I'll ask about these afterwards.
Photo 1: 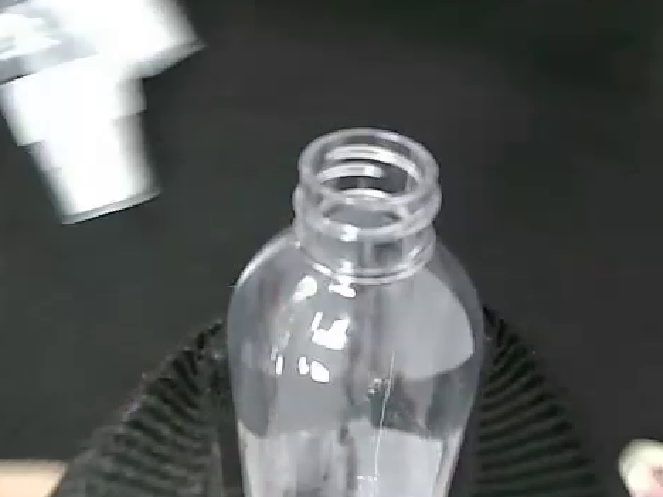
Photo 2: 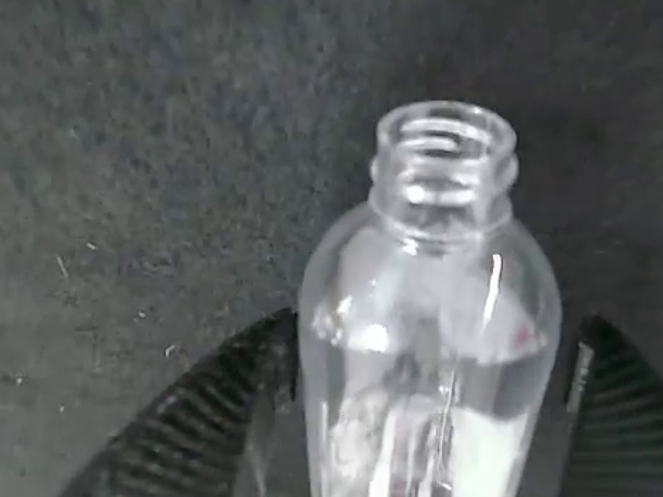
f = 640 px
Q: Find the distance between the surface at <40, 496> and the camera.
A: ~21.5 centimetres.
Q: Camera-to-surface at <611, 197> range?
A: ~11.1 centimetres.
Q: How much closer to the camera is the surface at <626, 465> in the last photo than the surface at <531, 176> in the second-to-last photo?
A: 13.2 centimetres.
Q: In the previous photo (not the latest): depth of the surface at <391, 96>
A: ~20.7 centimetres.
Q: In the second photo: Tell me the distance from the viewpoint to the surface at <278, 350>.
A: ~12.2 centimetres.
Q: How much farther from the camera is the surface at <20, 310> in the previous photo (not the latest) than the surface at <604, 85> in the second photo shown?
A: 11.3 centimetres.
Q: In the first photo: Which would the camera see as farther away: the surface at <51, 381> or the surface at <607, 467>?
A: The surface at <51, 381>.
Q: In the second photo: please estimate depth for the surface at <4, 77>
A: ~12.1 centimetres.
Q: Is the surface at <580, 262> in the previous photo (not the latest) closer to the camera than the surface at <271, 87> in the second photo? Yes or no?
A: No.
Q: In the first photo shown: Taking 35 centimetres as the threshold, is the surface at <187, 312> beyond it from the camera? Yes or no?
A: No.
